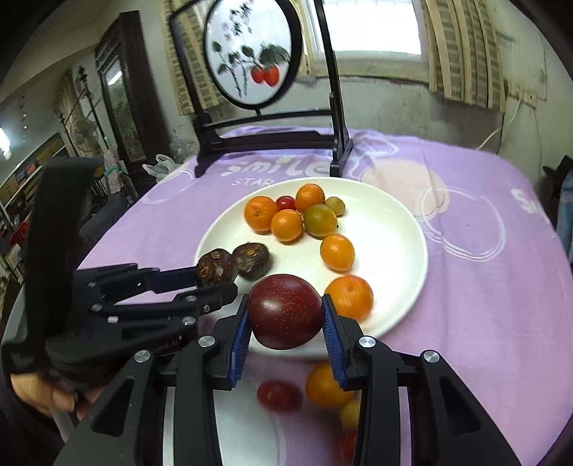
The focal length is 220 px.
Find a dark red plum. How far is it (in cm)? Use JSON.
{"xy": [285, 311], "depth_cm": 9.4}
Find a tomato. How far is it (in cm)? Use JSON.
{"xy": [279, 394], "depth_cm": 13.7}
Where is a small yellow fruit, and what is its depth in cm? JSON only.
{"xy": [349, 412], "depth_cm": 11.9}
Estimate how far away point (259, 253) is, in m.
0.232
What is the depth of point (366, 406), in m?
0.046
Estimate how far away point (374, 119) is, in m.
0.828
